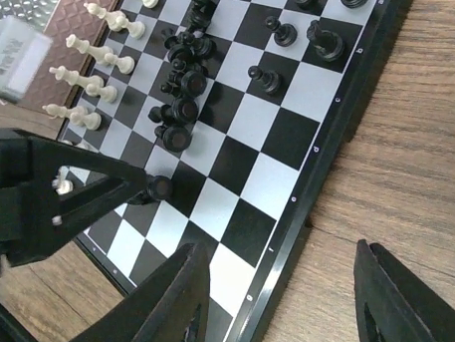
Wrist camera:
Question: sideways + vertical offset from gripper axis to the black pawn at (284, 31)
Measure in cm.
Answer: The alignment correction needed for the black pawn at (284, 31) in the gripper's frame is 0.2 centimetres right and 2.0 centimetres up.

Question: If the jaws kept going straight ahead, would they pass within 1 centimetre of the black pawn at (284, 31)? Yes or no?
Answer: No

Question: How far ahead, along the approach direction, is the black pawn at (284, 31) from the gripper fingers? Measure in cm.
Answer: 18.0 centimetres forward.

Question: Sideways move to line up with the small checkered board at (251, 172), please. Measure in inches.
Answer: For the small checkered board at (251, 172): 0.7 inches left.

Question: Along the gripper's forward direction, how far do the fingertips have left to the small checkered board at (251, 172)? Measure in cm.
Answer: That'd be 14.0 centimetres.

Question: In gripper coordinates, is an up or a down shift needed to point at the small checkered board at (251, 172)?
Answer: In the gripper's own frame, the vertical direction toward the small checkered board at (251, 172) is down.

